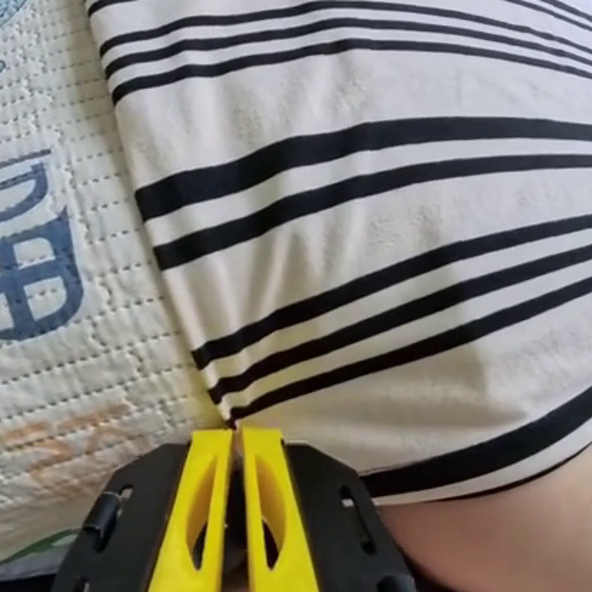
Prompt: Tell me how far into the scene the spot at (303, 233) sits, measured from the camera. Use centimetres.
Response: 17.5 centimetres

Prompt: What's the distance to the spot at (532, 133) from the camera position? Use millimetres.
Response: 227 millimetres

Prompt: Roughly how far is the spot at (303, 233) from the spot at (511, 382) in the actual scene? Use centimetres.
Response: 12.0 centimetres

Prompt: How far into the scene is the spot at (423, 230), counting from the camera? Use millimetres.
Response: 187 millimetres

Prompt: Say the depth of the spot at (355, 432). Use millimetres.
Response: 181 millimetres

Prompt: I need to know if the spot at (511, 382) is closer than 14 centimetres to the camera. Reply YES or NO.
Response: NO

